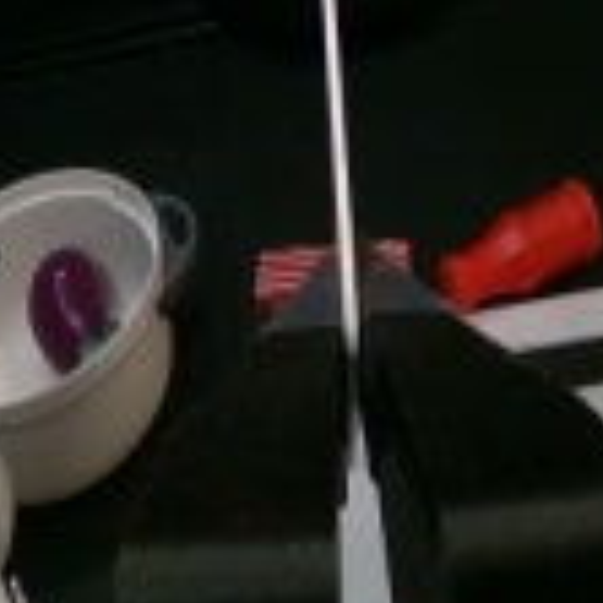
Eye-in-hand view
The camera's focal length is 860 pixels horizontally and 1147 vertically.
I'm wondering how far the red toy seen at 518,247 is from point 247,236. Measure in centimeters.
approximately 14.5 centimeters

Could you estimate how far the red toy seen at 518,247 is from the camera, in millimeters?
approximately 388 millimeters

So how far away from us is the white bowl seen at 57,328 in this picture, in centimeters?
approximately 39.4 centimeters

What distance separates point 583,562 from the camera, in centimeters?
approximately 7.3 centimeters

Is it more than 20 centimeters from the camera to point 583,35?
yes

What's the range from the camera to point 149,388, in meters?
approximately 0.369 meters

